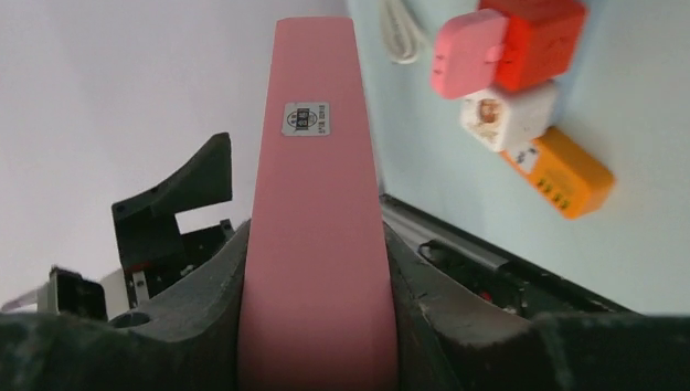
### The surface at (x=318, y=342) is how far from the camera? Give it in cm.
9 centimetres

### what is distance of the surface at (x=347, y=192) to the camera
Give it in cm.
12 centimetres

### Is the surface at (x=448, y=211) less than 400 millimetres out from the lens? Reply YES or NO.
NO

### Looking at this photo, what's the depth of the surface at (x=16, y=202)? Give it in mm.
709 millimetres

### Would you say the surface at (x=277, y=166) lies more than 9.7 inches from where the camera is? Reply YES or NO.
NO

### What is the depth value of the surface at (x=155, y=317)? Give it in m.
0.08 metres

